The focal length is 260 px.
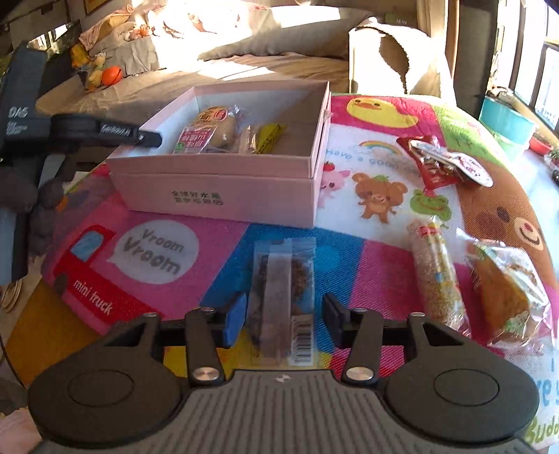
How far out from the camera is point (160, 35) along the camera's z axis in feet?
3.756

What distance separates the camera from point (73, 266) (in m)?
0.195

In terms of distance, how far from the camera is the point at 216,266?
0.199m

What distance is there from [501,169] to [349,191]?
0.255 metres

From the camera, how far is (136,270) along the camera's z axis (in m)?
0.195

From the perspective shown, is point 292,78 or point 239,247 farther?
point 292,78

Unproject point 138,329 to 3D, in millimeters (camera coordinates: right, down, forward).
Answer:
(-50, 33, 76)

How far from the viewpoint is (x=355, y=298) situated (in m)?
0.174

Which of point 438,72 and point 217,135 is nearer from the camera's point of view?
point 217,135

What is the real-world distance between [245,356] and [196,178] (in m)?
0.139

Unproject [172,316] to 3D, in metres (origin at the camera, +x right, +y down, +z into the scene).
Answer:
(-0.078, 0.058, 0.167)

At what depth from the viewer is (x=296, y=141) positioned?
30.5cm

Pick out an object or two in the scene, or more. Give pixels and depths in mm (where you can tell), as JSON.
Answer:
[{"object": "long grain bar packet", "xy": [437, 276], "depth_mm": 153}, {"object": "red sachet packet", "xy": [444, 164], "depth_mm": 249}, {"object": "wrapped pastry", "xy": [507, 297]}, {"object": "pink open box", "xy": [217, 189], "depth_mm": 204}]

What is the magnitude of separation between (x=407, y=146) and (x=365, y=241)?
0.463 feet

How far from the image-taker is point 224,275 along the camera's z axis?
19.3 cm

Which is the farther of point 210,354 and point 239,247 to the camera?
point 239,247

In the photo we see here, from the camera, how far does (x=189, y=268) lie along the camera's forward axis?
0.198 meters

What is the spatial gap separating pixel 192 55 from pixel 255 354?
1658 mm
